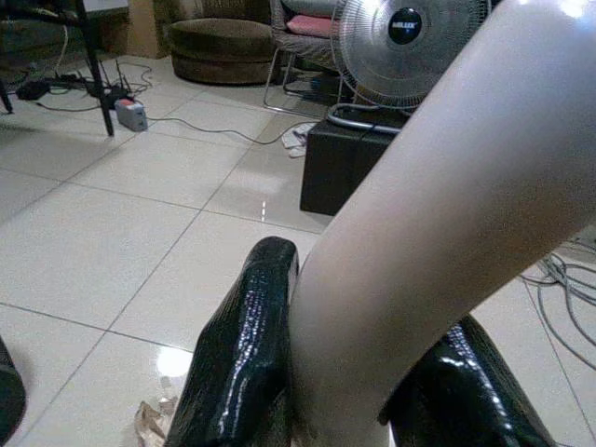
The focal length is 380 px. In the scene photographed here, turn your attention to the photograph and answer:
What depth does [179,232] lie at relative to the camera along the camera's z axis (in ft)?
3.672

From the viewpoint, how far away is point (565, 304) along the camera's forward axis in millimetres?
997

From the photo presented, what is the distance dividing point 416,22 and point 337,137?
362 mm

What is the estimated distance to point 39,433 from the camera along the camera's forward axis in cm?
66.7

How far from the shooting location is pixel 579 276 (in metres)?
1.092

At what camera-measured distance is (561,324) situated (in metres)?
0.944

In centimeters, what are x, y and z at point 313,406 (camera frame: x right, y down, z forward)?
(0.3, 3.2, 6.4)

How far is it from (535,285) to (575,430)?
40.2 centimetres

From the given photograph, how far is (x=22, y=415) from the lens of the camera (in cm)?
68.6

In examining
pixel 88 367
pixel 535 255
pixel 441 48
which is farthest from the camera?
pixel 441 48

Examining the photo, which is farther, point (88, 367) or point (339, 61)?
point (339, 61)

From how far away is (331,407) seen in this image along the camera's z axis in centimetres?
6.3

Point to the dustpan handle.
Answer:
(438, 185)

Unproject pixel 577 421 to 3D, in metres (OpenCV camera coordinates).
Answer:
(0.557, 0.400, 0.755)

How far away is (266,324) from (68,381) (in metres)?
0.870

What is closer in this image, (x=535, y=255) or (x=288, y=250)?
(x=535, y=255)

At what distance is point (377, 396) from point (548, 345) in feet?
3.428

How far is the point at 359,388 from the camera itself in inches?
2.38
